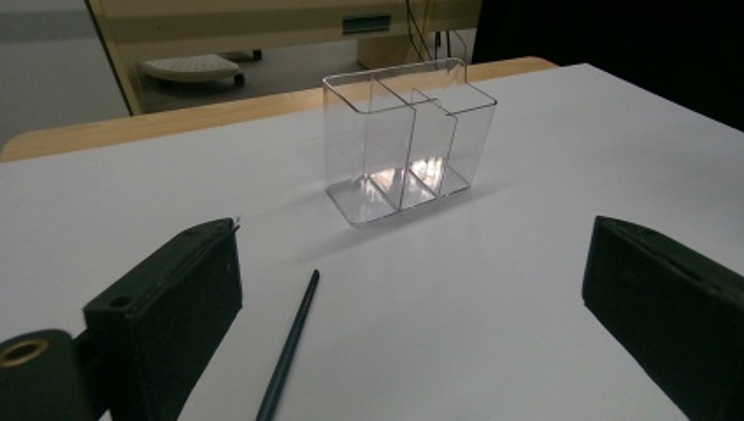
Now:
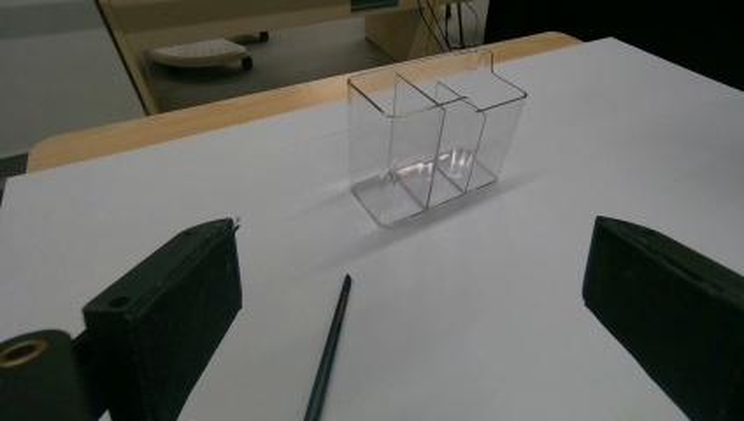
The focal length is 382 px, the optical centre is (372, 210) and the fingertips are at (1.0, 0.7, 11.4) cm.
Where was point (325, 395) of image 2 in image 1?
[282, 391]
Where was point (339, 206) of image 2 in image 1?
[313, 205]
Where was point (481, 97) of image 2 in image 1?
[453, 103]
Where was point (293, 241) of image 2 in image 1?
[265, 236]
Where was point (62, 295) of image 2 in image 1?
[35, 291]
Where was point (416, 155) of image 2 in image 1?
[390, 159]
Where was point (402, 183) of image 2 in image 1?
[376, 185]
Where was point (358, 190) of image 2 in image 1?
[333, 191]
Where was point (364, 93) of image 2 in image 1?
[338, 93]
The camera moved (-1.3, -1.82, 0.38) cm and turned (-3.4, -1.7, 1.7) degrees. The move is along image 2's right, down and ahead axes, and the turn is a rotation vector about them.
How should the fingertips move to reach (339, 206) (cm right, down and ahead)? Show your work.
In image 1: (313, 205)
Lens distortion: small
Corrected for the turn = (313, 205) rotated by (3.4, 1.7, -1.7) degrees = (324, 184)
Parallax in y = 184 - 206 = -22 px
Pixels from centre = 184 - 210 = -26 px
Depth = (focal length * move down - pixels from centre * move ahead) / parallax = (382 * (-1.82) - (-26) * 0.38) / (-22) = (-695.24 - (-9.88)) / (-22) = -685.36 / (-22) = 31.2 cm
Right of the camera = (x - centre x) * depth / focal length = (339 - 372) * 31.2 / 382 = -2.7 cm
Down from the camera = (y - centre y) * depth / focal length = (206 - 210) * 31.2 / 382 = -0.3 cm
From the fingertips = (right, down, depth) - fingertips = (-2.7, -0.3, 31.2) - (1.0, 0.7, 11.4) = (-3.7, -1.0, 19.8) cm
Would closing now pinch that exact spot? no
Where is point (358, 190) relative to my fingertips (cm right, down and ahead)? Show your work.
In image 1: (333, 191)
Lens distortion: small
Corrected for the turn = (333, 191) rotated by (3.4, 1.7, -1.7) degrees = (343, 169)
Parallax in y = 169 - 190 = -21 px
Pixels from centre = 169 - 210 = -41 px
Depth = (focal length * move down - pixels from centre * move ahead) / parallax = (382 * (-1.82) - (-41) * 0.38) / (-21) = (-695.24 - (-15.58)) / (-21) = -679.66 / (-21) = 32.4 cm
Right of the camera = (x - centre x) * depth / focal length = (358 - 372) * 32.4 / 382 = -1.2 cm
Down from the camera = (y - centre y) * depth / focal length = (190 - 210) * 32.4 / 382 = -1.7 cm
From the fingertips = (right, down, depth) - fingertips = (-1.2, -1.7, 32.4) - (1.0, 0.7, 11.4) = (-2.2, -2.4, 21.0) cm
Would closing now pinch that exact spot? no
